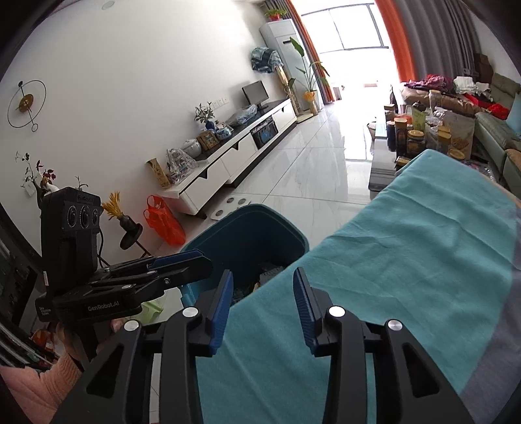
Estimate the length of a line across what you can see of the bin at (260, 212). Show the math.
True size ≈ 20.3 cm
Edge pixels: (181, 294), (287, 219)
Size in the image = √((287 − 181)² + (294 − 219)²) = 130 px
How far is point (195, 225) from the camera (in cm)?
169.4
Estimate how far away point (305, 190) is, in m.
1.490
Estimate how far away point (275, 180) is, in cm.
174.1
